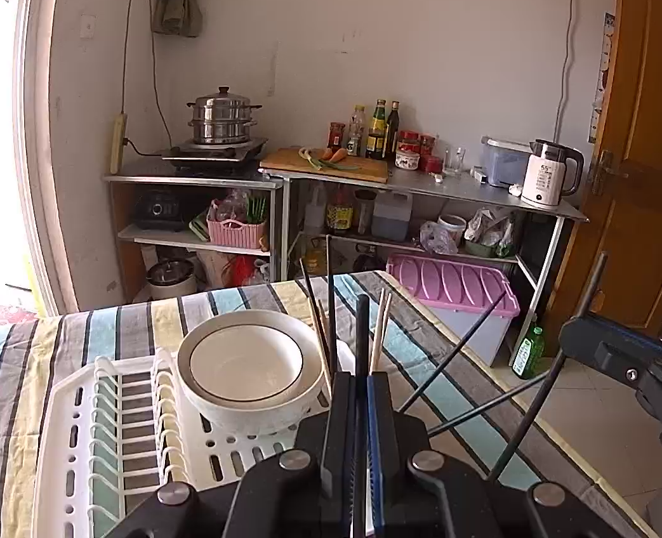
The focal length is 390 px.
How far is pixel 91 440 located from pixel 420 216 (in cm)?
158.9

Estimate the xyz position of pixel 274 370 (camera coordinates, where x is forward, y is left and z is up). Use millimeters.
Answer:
(399, 60, -106)

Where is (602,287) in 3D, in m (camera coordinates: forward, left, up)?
(1.430, -1.197, -0.075)

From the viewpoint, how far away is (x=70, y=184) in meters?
1.149

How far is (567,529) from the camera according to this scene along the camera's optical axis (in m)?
0.050

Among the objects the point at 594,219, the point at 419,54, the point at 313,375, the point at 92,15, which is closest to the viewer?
the point at 313,375

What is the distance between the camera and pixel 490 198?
128.7cm

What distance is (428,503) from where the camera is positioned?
0.222 ft

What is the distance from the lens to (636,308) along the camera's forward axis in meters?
1.464

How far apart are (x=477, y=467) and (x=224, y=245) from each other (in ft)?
4.109

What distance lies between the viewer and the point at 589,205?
1.273 meters

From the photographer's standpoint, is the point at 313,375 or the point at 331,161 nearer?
the point at 313,375

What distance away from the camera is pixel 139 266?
1.651m

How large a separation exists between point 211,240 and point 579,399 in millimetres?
1673

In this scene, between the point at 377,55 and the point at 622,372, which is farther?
the point at 377,55

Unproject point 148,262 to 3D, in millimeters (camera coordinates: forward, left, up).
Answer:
(1679, 849, 33)

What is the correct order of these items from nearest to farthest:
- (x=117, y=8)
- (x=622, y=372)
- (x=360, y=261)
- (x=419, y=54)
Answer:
(x=622, y=372) → (x=117, y=8) → (x=419, y=54) → (x=360, y=261)

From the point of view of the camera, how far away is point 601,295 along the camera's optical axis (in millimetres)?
1449

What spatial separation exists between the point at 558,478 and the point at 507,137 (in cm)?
156.2

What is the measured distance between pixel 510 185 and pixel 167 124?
5.170 ft

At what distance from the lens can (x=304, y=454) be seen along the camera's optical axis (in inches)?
3.15

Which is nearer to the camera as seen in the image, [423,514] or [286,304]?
[423,514]

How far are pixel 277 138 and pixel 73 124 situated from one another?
2.944ft
